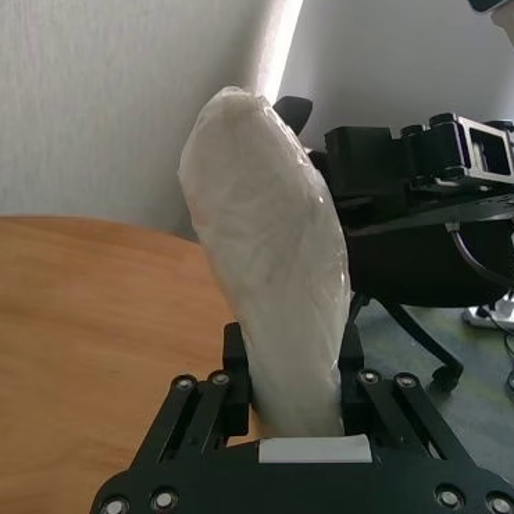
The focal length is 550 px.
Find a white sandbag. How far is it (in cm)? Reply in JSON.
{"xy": [261, 209], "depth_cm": 15.8}
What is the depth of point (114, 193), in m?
0.924
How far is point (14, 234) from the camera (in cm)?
53.2
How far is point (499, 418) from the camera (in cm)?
131.0
